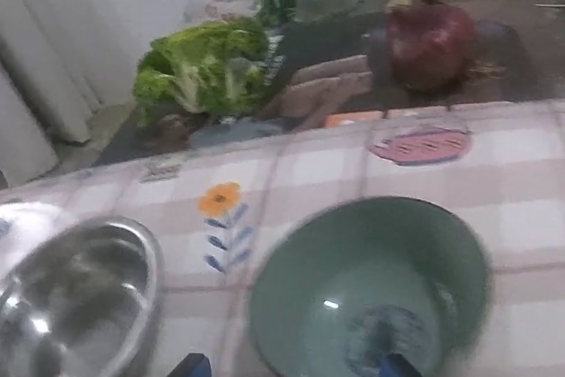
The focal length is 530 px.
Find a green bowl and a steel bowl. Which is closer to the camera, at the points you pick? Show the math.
Green bowl: pixel (370, 292), depth: about 28.4 cm
Steel bowl: pixel (70, 313), depth: about 36.1 cm
Compare the depths: 28.4 < 36.1
Closer: green bowl
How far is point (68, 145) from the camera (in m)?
1.732
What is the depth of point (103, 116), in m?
1.772
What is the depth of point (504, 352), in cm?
25.3
